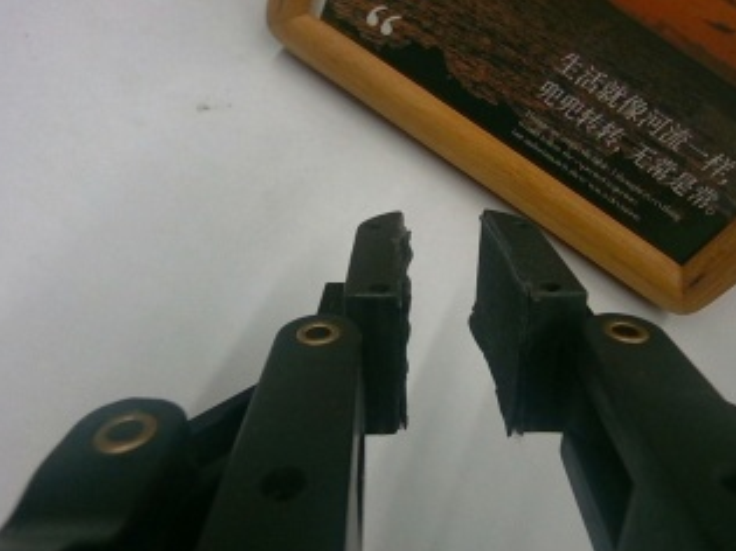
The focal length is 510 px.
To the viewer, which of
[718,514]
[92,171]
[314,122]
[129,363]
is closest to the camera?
[718,514]

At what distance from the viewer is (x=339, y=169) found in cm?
16.8

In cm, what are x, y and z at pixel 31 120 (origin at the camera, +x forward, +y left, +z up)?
(15.6, 9.8, 4.6)

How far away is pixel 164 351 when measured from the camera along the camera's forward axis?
0.441 feet

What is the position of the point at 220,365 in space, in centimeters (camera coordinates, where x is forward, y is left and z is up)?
(13.5, 3.8, -2.3)

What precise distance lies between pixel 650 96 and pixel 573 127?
0.073 ft

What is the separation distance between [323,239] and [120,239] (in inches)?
2.20

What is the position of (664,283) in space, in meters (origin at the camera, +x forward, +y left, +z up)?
(0.153, -0.094, -0.003)

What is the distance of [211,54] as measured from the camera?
178 mm

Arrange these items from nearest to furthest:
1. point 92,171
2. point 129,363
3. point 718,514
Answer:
point 718,514 < point 129,363 < point 92,171

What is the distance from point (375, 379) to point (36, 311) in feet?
0.325

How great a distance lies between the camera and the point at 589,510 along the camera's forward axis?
67 mm

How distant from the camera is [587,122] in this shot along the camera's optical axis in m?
0.148

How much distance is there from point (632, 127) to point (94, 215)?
15.5 centimetres

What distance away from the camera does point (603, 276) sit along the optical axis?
168 mm

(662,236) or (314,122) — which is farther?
(314,122)

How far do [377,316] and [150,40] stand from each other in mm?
148

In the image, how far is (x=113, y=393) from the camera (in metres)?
0.128

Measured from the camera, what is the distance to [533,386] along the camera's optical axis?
0.265 ft

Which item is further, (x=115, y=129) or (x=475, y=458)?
(x=115, y=129)

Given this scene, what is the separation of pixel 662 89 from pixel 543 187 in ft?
0.140

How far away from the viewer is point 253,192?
0.521ft
